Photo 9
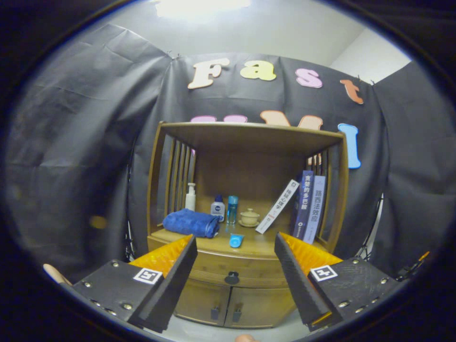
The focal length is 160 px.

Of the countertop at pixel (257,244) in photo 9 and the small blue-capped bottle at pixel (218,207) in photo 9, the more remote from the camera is the small blue-capped bottle.
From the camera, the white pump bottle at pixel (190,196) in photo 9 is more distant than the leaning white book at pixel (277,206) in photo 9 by 12.8 cm.
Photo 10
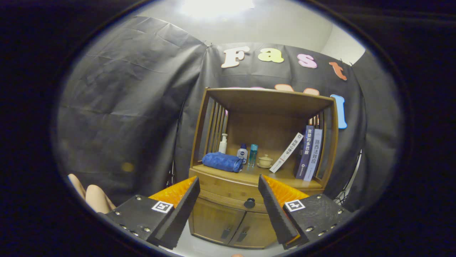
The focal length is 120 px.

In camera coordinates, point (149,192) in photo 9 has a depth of 40.0 cm.
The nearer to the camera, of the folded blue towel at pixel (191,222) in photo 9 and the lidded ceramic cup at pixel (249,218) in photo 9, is the folded blue towel.
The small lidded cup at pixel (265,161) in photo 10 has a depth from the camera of 58.0 cm.
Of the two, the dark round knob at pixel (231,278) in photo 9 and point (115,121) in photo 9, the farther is point (115,121) in photo 9.
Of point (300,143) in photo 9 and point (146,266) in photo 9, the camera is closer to point (146,266) in photo 9.
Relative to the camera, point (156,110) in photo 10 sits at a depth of 61.4 cm.
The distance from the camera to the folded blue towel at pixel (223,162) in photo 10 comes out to 46.5 cm.
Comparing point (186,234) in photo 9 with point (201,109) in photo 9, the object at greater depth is point (201,109) in photo 9.
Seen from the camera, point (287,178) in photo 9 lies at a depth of 67.8 cm.
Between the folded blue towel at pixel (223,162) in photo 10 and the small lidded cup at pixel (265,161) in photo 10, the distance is 24.5 cm.
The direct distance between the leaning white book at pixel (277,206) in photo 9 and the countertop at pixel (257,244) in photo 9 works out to 16.9 cm.
